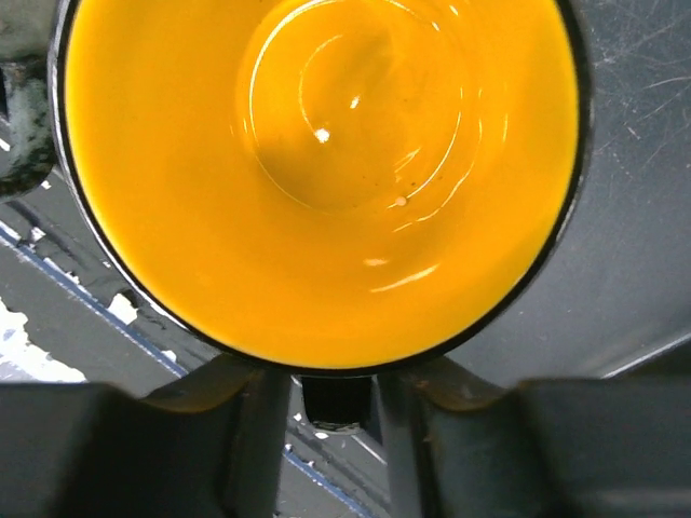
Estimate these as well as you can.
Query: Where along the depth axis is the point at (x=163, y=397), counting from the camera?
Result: 7.2 centimeters
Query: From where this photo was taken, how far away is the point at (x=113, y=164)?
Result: 9.4 centimeters
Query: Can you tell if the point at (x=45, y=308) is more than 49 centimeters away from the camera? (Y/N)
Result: N
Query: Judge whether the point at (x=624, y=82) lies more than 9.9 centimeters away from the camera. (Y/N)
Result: Y
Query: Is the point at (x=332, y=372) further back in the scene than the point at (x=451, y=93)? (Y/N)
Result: N
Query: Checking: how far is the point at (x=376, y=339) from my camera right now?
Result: 9.7 centimeters
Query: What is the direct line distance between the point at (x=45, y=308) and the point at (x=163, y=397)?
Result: 16.8 centimeters
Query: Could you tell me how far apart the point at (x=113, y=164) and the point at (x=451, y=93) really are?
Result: 9.2 centimeters
